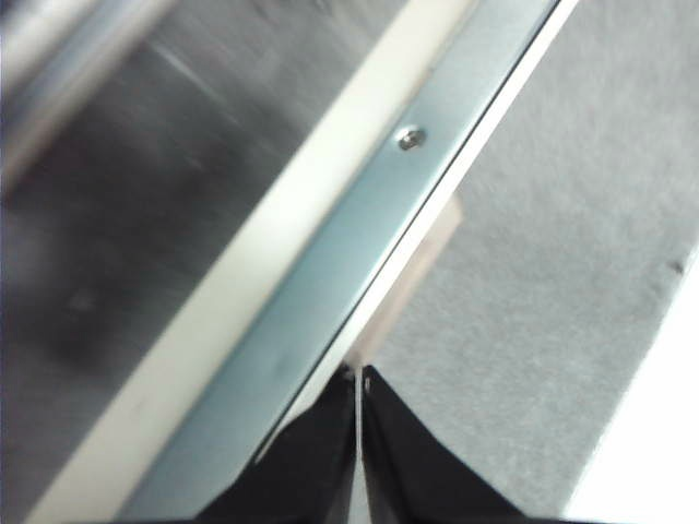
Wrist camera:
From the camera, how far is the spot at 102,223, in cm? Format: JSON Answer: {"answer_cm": 21.6}
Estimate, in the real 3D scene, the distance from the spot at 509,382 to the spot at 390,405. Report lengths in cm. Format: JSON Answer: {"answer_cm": 17.1}
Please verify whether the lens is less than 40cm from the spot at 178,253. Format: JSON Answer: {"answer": true}
